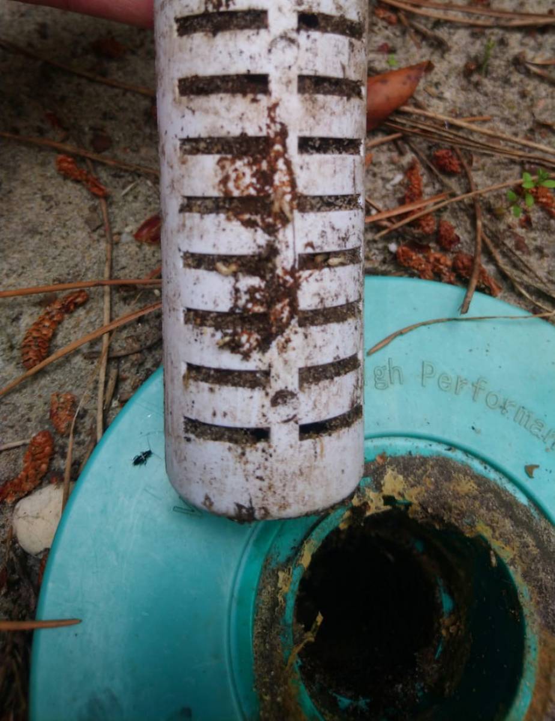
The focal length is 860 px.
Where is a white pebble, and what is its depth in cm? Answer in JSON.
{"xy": [38, 518], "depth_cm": 21.5}
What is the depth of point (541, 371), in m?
0.215
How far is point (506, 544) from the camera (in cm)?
20.4
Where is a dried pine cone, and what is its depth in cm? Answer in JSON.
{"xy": [47, 328], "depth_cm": 22.6}
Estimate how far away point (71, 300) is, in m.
0.228
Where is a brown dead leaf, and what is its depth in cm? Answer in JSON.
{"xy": [391, 91], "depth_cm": 23.1}
